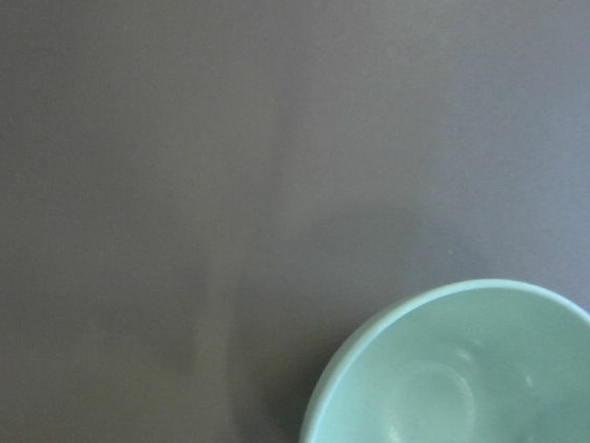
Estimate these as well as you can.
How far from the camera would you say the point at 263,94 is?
21.6 centimeters
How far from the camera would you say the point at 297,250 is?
21.6 centimeters
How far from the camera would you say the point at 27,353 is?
19.3 centimeters
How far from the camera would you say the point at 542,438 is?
21.1 centimeters
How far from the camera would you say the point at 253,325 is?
21.1 centimeters
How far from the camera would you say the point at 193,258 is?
20.7 centimeters
